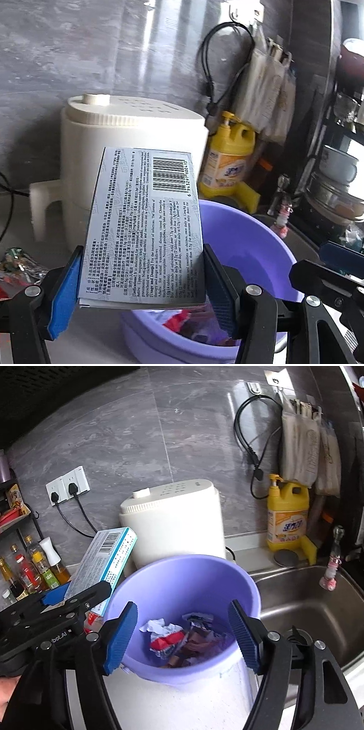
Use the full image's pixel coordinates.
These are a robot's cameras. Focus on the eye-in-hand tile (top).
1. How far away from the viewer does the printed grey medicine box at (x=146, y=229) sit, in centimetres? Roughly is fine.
11 cm
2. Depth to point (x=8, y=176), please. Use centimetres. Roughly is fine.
34 cm
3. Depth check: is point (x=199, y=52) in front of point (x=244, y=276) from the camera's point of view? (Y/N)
N
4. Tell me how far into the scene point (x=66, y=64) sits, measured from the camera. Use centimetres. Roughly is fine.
32 cm
